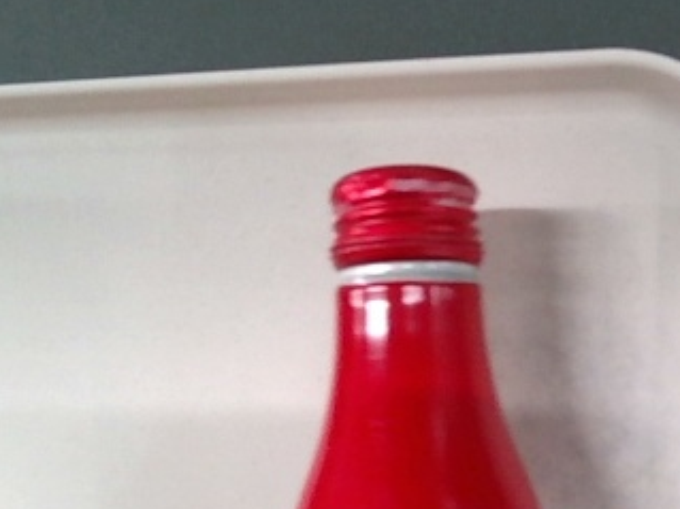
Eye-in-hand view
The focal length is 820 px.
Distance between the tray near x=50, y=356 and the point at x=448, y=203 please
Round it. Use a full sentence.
From the tray near x=50, y=356 to the point at x=448, y=203 it is 0.12 meters.
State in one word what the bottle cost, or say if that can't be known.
Unknown
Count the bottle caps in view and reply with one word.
One
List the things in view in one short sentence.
A red bottle with a red screw cap lies on an off-white tray, with a dark grey-green surface beyond it.
